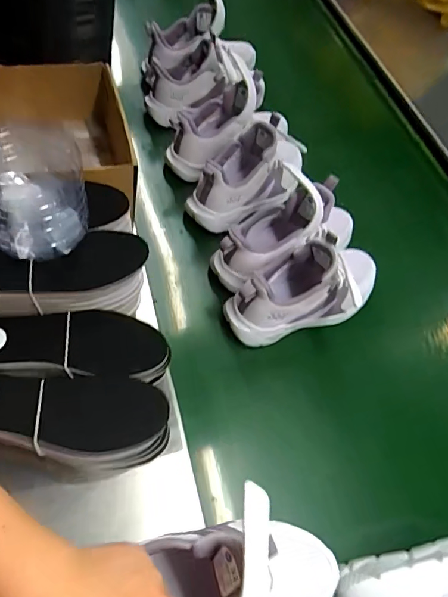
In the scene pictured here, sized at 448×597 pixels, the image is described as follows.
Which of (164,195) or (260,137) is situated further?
(164,195)

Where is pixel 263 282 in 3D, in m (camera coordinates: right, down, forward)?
(0.043, -0.017, 0.498)

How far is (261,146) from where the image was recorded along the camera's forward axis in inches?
24.95

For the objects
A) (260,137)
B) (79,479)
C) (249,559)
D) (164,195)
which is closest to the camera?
(249,559)

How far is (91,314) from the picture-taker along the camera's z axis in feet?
1.524

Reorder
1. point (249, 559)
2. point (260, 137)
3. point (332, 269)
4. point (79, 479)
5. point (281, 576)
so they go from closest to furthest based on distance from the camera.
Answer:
point (249, 559), point (281, 576), point (79, 479), point (332, 269), point (260, 137)

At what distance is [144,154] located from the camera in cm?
75.7

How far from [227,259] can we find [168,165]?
22.2 centimetres

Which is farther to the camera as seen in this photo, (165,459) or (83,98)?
(83,98)

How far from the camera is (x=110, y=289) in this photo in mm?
450

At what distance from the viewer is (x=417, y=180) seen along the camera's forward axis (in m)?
0.812

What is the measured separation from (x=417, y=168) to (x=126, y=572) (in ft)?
2.590

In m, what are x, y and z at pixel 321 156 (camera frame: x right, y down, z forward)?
(0.181, -0.266, 0.859)

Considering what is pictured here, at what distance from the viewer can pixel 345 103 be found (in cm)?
93.8

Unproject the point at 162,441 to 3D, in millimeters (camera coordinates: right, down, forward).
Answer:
(-59, 139, 427)

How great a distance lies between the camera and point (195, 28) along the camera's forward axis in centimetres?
76.3

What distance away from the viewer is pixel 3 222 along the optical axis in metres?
0.478

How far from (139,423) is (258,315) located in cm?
19.5

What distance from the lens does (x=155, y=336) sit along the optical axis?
46.0 cm

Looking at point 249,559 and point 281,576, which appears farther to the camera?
point 281,576

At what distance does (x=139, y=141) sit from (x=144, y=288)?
1.190 feet

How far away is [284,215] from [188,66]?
329mm

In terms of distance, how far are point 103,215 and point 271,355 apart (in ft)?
0.863
